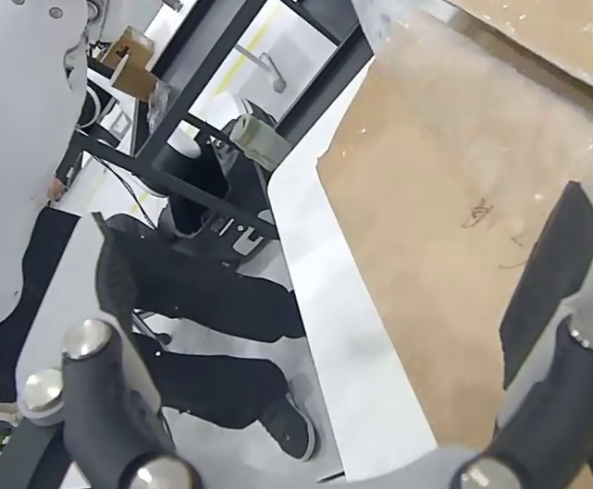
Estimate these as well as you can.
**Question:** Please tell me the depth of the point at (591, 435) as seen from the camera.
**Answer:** The camera is 6.5 centimetres from the point at (591, 435).

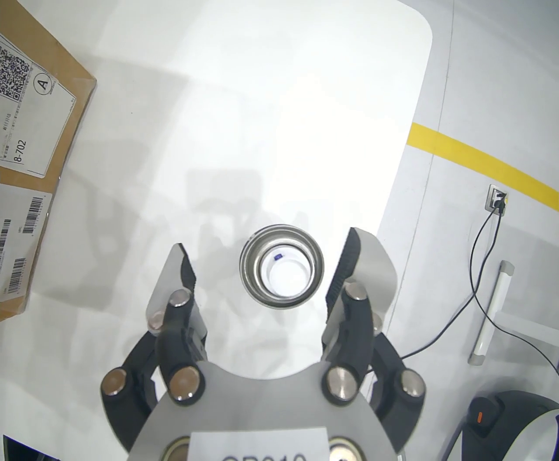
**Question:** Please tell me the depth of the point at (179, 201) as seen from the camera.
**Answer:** The camera is 19.4 centimetres from the point at (179, 201).

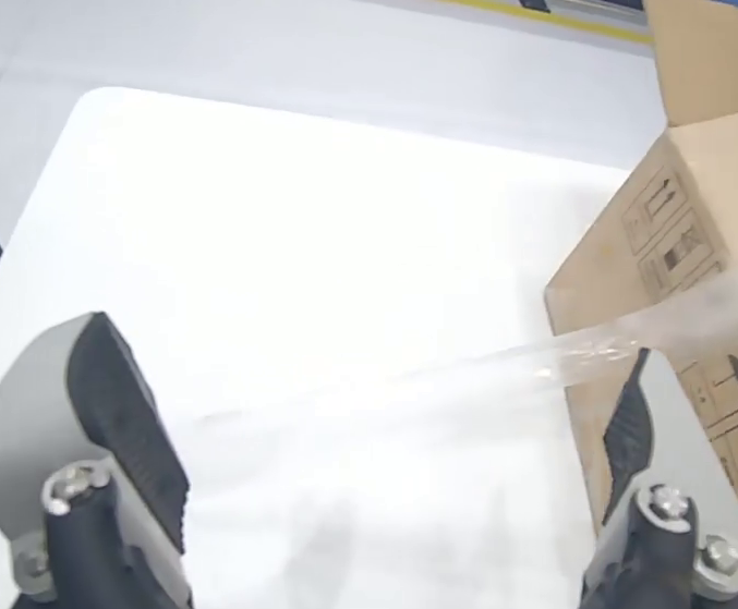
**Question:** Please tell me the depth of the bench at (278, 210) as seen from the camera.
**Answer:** The camera is 42.1 centimetres from the bench at (278, 210).

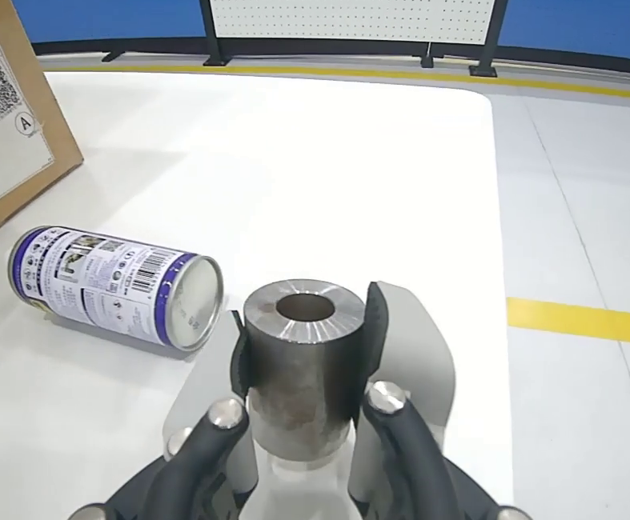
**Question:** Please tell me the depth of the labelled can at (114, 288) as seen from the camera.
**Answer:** The camera is 16.2 centimetres from the labelled can at (114, 288).

